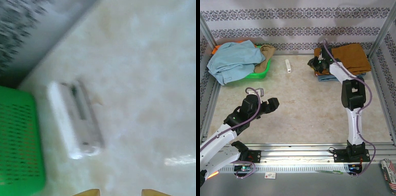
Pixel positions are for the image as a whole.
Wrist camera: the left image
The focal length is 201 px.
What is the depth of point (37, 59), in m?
0.37
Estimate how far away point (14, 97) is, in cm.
35.4
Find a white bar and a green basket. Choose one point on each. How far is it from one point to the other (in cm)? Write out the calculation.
White bar: pixel (76, 121), depth ≈ 24.2 cm
Green basket: pixel (12, 146), depth ≈ 33.2 cm
Gap in the image plane ≈ 13.3 cm
Depth gap = 33.2 - 24.2 = 9.0 cm
Straight-line distance = √(gap in the image plane² + depth gap²) = √(13.3² + 9.0²) = 16.1 cm
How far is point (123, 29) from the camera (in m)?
0.21
